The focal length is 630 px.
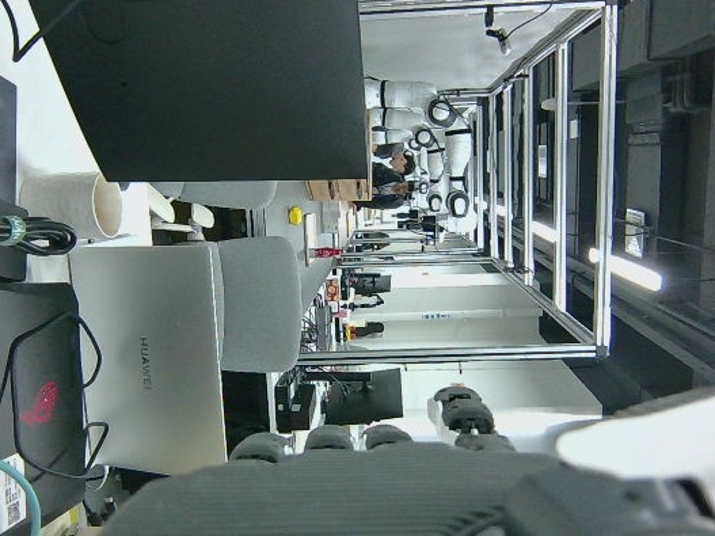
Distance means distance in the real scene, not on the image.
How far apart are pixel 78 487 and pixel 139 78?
48.7 centimetres

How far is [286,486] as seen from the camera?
10.1 centimetres

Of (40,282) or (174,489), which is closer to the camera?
(174,489)

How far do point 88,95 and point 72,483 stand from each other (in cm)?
45.3

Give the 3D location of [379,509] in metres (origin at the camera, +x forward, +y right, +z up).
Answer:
(0.092, 0.003, -0.036)

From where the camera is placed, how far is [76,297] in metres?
0.78

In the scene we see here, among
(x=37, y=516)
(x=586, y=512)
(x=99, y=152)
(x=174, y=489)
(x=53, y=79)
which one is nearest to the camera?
(x=586, y=512)

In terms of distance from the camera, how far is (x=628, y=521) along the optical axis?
0.242 ft

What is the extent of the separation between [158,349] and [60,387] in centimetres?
12.7

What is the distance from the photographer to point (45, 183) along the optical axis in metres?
0.74

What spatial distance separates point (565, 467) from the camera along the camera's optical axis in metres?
0.09

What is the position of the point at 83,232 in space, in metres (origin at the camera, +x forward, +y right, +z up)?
(0.734, -0.321, 0.041)

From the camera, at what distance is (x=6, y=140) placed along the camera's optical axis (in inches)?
27.31

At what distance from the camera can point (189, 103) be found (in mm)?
672

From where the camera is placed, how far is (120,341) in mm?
819

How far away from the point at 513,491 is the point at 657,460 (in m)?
0.10

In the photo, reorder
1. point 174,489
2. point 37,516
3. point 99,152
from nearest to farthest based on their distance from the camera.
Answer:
point 174,489 → point 37,516 → point 99,152

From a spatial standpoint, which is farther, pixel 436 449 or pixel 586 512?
pixel 436 449

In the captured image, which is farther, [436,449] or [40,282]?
[40,282]

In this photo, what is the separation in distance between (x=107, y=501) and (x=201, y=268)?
15.20 inches

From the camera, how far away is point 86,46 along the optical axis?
653 millimetres

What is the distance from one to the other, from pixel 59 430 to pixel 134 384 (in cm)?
12.5

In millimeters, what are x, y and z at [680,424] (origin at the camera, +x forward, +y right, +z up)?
(173, 89, -43)
